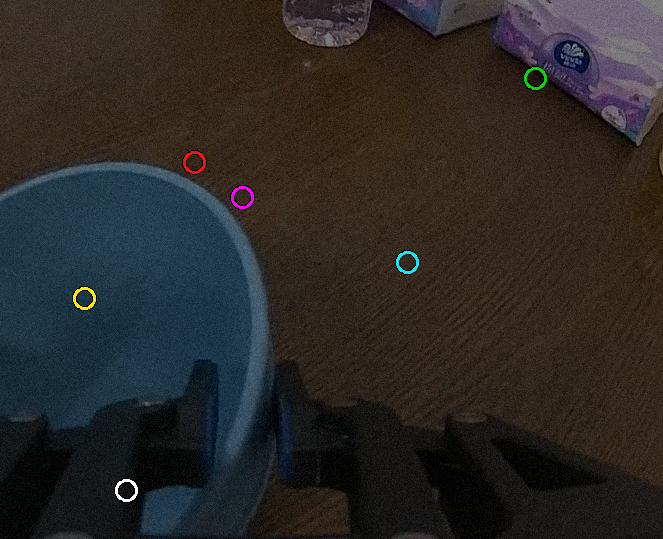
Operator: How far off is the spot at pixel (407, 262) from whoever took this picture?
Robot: 12in.
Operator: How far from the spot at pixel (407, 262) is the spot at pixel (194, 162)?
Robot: 5in.
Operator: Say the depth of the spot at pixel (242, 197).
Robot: 12in.
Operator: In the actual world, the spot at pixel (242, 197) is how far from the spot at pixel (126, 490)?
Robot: 10in.
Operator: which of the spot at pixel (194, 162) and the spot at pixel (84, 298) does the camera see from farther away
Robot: The spot at pixel (194, 162).
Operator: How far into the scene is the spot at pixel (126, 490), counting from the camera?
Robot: 3in.
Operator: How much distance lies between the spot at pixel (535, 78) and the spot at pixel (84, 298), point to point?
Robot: 15in.
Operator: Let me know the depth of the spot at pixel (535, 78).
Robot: 17in.
